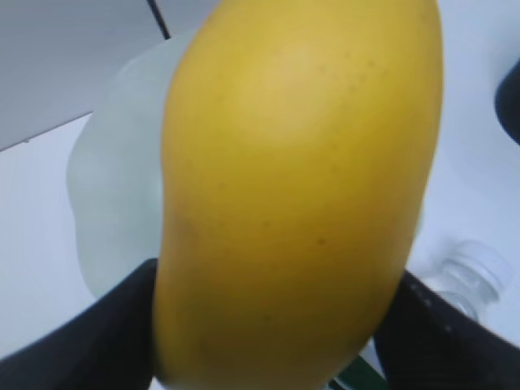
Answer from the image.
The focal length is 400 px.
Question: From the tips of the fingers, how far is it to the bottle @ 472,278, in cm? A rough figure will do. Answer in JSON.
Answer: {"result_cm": 15}

